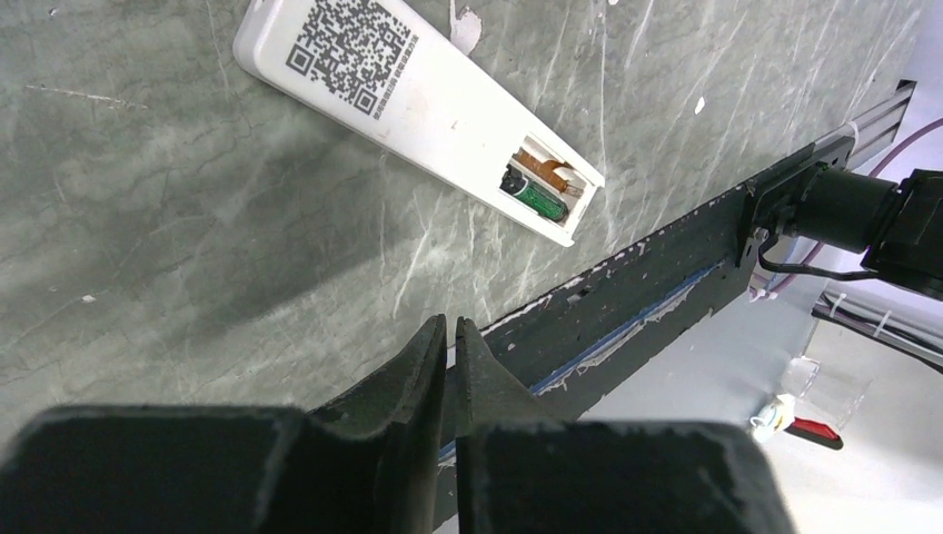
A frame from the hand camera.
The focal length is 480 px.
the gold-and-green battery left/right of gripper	Right
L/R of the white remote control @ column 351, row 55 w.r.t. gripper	Left
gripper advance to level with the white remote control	0.037 meters
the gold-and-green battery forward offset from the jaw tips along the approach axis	0.058 meters
